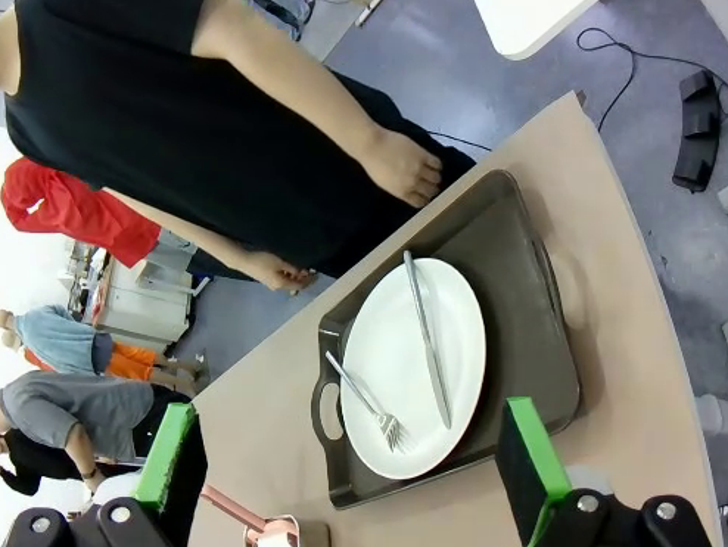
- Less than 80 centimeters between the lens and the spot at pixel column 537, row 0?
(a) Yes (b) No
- a
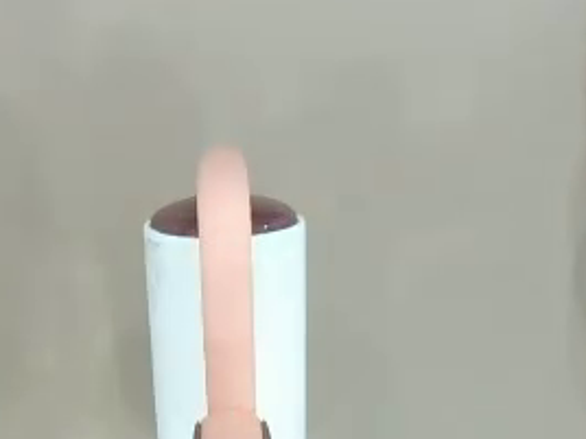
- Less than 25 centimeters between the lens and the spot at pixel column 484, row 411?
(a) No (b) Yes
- a
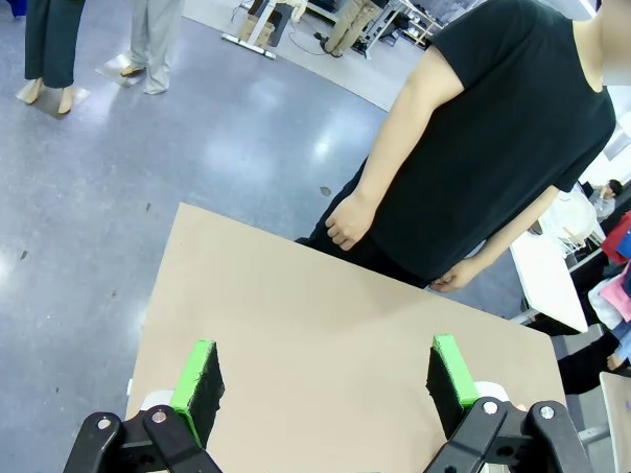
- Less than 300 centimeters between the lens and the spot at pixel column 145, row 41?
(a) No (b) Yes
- b
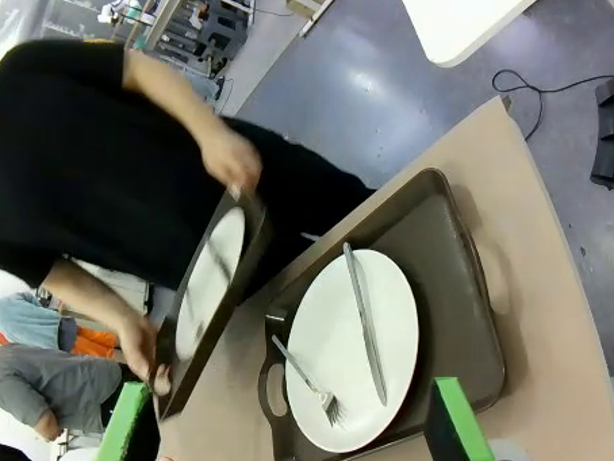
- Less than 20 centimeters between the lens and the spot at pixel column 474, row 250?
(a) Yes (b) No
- b
